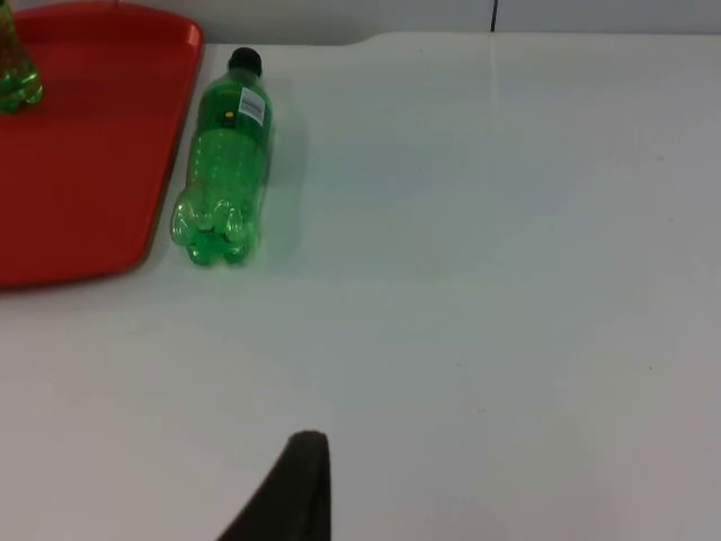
To get to the red tray near <86, 157>, must the bottle near <216, 216> move right or left in the picture? Left
Is the bottle near <216, 216> over 3 centimetres wide? Yes
